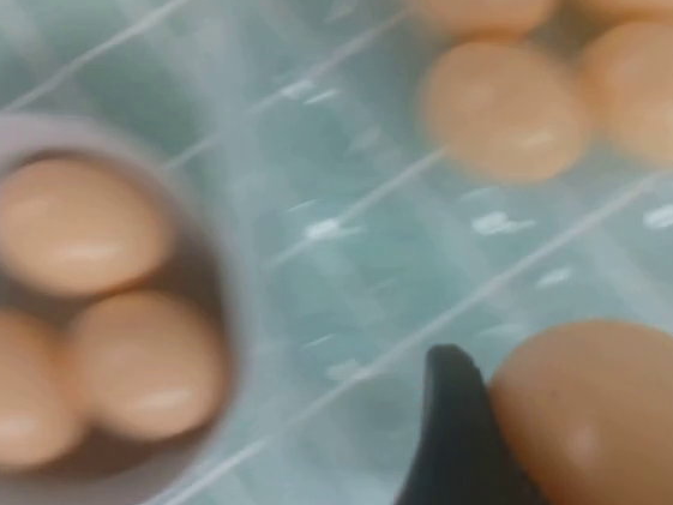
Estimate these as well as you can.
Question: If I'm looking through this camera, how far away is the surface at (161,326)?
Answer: Approximately 213 millimeters

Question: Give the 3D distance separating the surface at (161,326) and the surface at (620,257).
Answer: Approximately 154 millimeters

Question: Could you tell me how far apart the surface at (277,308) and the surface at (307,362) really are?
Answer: Approximately 21 millimeters

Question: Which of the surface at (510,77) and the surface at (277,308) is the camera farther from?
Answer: The surface at (277,308)

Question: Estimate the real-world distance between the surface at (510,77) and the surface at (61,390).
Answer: Approximately 163 millimeters

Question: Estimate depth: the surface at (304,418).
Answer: Approximately 248 millimeters

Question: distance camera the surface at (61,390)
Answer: Approximately 218 millimeters

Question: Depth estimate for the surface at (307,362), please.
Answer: Approximately 249 millimeters

